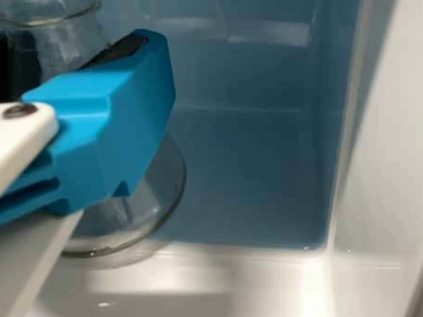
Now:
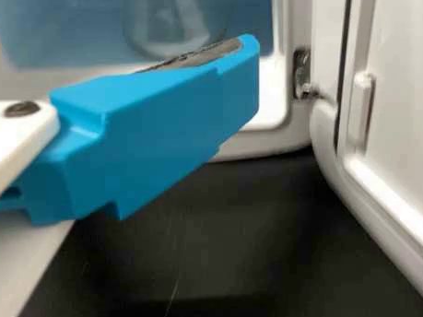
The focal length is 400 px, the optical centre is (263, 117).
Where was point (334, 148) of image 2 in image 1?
out of view
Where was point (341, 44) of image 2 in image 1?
out of view
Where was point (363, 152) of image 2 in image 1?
out of view
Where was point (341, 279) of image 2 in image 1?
out of view
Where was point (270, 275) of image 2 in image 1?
out of view
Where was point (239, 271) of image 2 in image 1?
out of view
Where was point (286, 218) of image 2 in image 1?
out of view
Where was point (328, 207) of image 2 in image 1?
out of view
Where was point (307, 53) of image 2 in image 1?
out of view
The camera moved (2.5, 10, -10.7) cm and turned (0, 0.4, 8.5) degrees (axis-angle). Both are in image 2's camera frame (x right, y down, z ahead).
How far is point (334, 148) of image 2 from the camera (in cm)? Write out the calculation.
Same point in image 1: out of view, so can't triangulate
Depth by eye: about 21.2 cm
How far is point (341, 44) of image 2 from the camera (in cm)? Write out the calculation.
Same point in image 1: out of view, so can't triangulate
Depth by eye: about 17.8 cm
